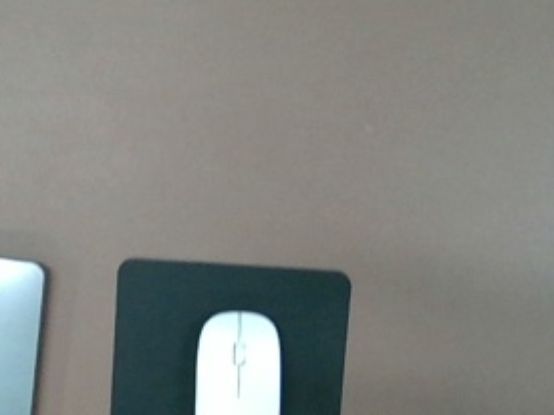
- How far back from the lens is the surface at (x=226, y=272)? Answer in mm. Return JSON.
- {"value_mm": 553}
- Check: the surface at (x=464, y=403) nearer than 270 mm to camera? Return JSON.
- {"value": false}
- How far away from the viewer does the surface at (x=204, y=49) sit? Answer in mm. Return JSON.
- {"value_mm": 548}
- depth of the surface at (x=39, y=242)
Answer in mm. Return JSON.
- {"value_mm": 540}
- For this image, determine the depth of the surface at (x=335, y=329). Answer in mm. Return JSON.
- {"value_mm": 561}
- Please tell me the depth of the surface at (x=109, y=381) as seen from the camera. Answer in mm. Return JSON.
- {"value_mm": 546}
